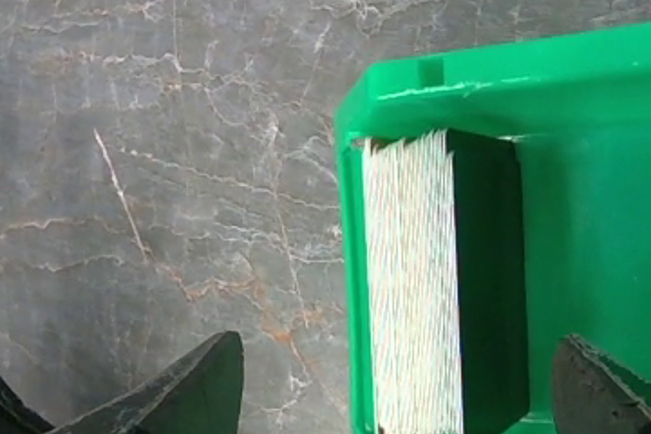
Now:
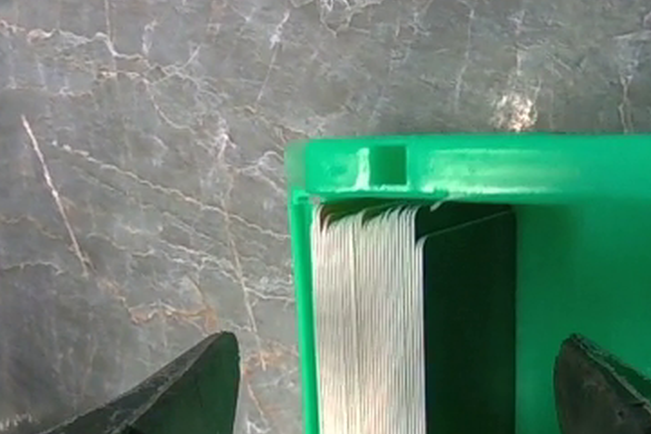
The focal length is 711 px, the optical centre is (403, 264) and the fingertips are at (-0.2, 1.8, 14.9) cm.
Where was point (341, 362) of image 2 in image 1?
[387, 267]
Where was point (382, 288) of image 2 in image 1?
[421, 194]
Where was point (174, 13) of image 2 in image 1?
[233, 32]
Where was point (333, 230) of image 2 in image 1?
[380, 155]
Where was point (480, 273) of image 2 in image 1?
[495, 198]
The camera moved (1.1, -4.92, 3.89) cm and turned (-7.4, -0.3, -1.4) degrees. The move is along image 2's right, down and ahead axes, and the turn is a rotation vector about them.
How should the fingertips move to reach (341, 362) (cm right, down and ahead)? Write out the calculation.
Same point in image 1: (387, 267)
Lens distortion: small
With the camera's turn undone = (387, 267) rotated by (7.4, 0.3, 1.4) degrees = (392, 174)
Parallax in y = 174 - 362 = -188 px
Pixels from centre = 174 - 264 = -90 px
Depth = (focal length × move down - pixels from centre × move ahead) / parallax = (711 × (-4.92) - (-90) × 3.89) / (-188) = (-3498.12 - (-350.1)) / (-188) = -3148.02 / (-188) = 16.7 cm
Right of the camera = (x - centre x) × depth / focal length = (341 - 403) × 16.7 / 711 = -1.5 cm
Down from the camera = (y - centre y) × depth / focal length = (362 - 264) × 16.7 / 711 = 2.3 cm
From the fingertips = (right, down, depth) - fingertips = (-1.5, 2.3, 16.7) - (-0.2, 1.8, 14.9) = (-1.3, 0.5, 1.8) cm
Between the fingers? maybe
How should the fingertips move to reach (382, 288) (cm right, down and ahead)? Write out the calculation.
Same point in image 1: (421, 194)
Lens distortion: small
With the camera's turn undone = (421, 194) rotated by (7.4, 0.3, 1.4) degrees = (428, 100)
Parallax in y = 100 - 288 = -188 px
Pixels from centre = 100 - 264 = -164 px
Depth = (focal length × move down - pixels from centre × move ahead) / parallax = (711 × (-4.92) - (-164) × 3.89) / (-188) = (-3498.12 - (-637.96)) / (-188) = -2860.16 / (-188) = 15.2 cm
Right of the camera = (x - centre x) × depth / focal length = (382 - 403) × 15.2 / 711 = -0.4 cm
Down from the camera = (y - centre y) × depth / focal length = (288 - 264) × 15.2 / 711 = 0.5 cm
From the fingertips = (right, down, depth) - fingertips = (-0.4, 0.5, 15.2) - (-0.2, 1.8, 14.9) = (-0.2, -1.3, 0.3) cm
Between the fingers? maybe
